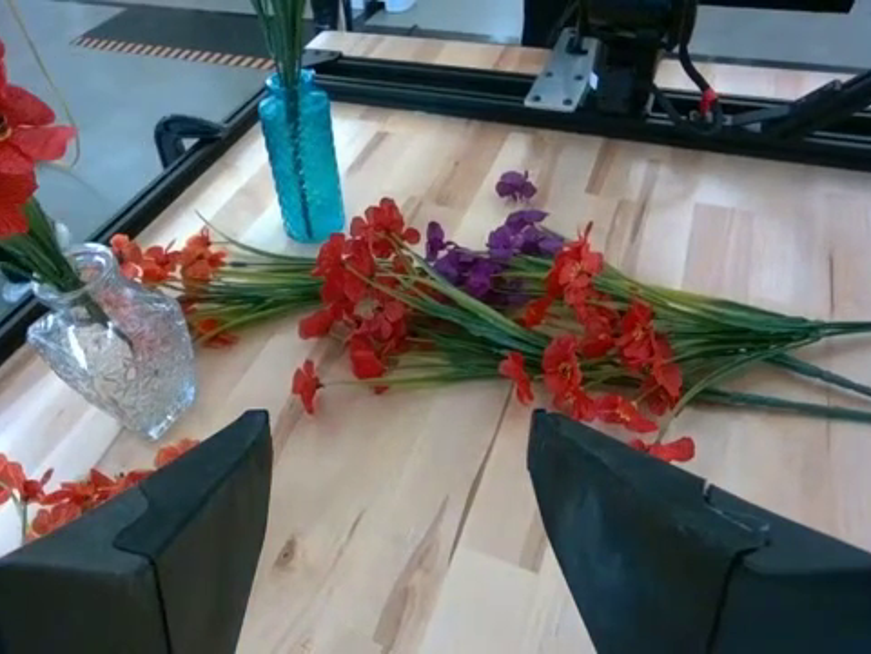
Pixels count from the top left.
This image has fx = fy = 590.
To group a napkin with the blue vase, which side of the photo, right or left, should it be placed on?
left
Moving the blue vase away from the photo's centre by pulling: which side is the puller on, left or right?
left
